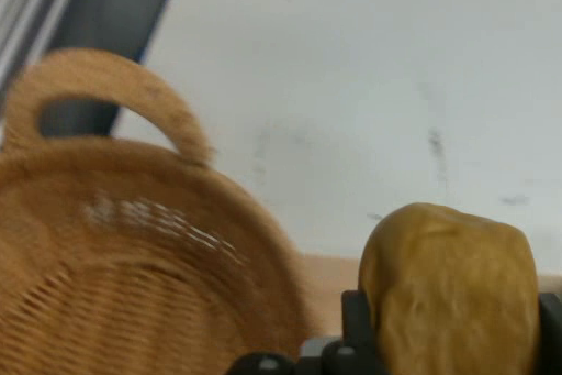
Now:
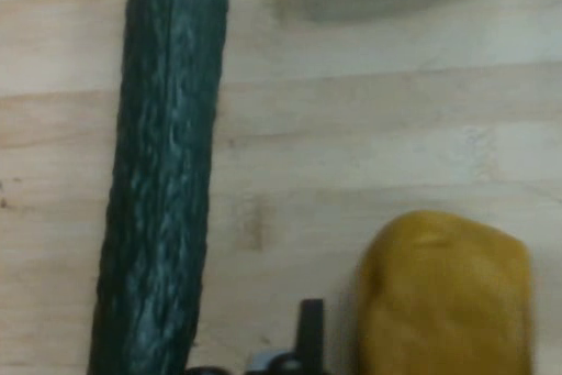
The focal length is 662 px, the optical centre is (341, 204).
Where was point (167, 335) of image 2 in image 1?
out of view
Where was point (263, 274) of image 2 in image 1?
out of view
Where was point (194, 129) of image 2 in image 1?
out of view
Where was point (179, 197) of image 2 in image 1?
out of view
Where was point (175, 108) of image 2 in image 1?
out of view
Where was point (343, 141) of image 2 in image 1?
out of view
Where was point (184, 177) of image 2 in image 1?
out of view
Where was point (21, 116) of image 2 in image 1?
out of view
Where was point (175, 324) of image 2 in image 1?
out of view
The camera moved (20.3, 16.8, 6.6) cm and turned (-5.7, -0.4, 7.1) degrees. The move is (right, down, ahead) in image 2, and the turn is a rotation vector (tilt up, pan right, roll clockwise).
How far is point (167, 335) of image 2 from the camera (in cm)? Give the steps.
Same point in image 1: out of view, so can't triangulate
Depth ≈ 21.5 cm
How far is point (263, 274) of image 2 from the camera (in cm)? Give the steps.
Same point in image 1: out of view, so can't triangulate
Depth ≈ 24.8 cm
